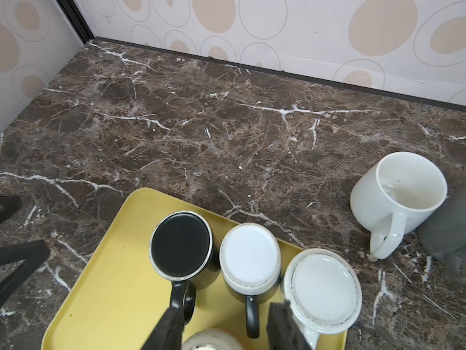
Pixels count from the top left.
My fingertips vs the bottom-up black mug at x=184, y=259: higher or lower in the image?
Lower
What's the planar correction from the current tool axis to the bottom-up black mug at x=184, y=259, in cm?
Left: 4.5 centimeters / down: 11.4 centimeters
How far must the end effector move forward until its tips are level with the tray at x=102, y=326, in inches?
Around 6.2 inches
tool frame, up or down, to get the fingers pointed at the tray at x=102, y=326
Down
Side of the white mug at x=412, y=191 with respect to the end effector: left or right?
Right
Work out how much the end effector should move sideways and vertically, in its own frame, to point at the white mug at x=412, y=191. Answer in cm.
Right: 28.0 centimeters / down: 8.2 centimeters
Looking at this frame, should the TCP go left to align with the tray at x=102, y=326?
Yes
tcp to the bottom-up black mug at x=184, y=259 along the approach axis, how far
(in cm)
Around 14.9 centimeters
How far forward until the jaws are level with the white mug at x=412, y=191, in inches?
Around 9.5 inches
